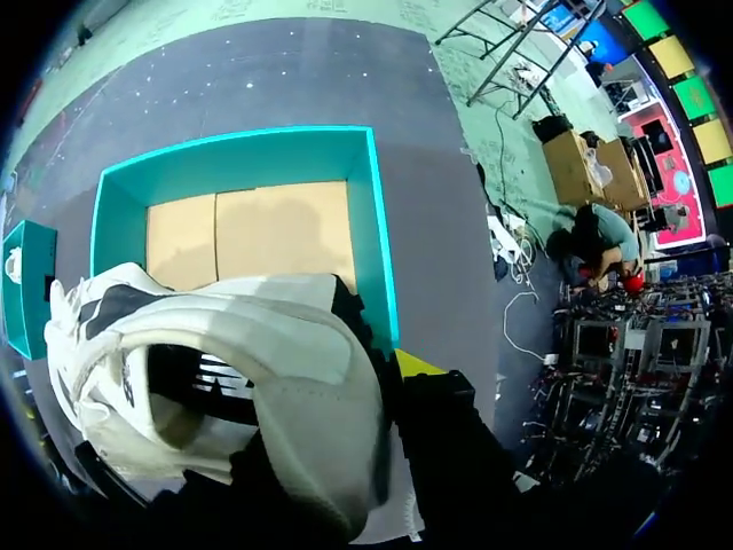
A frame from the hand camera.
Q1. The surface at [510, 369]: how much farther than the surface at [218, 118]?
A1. About 103 cm

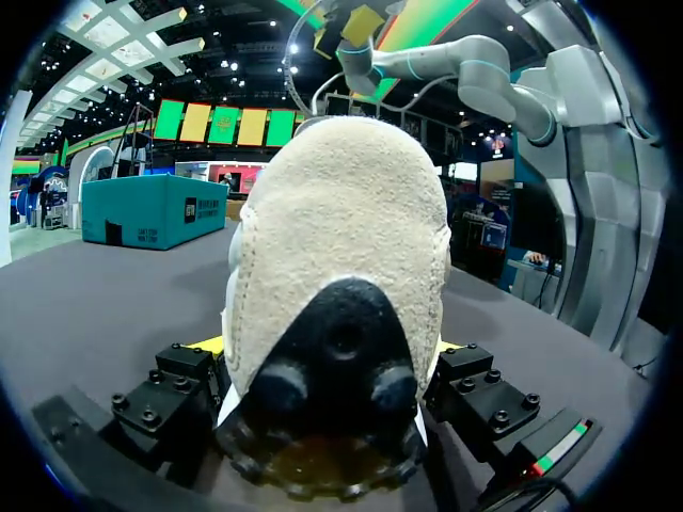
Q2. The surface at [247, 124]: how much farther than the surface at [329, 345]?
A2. About 418 cm

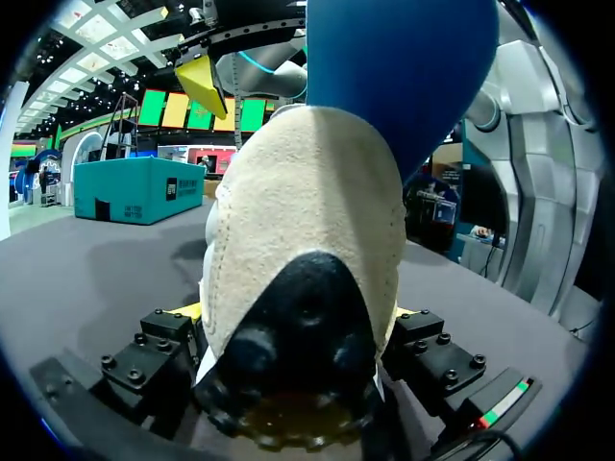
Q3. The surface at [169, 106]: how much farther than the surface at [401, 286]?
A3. About 360 cm

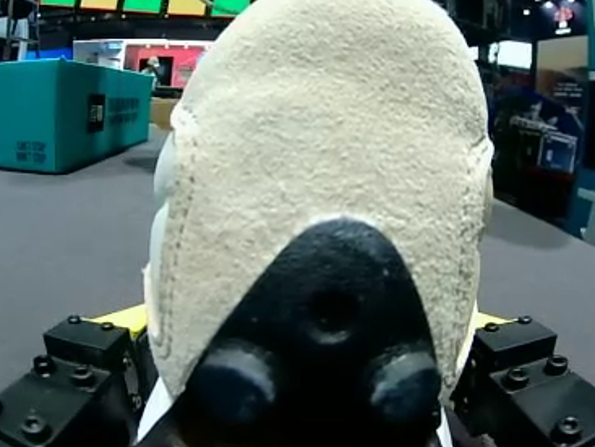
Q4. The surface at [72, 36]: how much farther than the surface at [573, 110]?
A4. About 94 cm

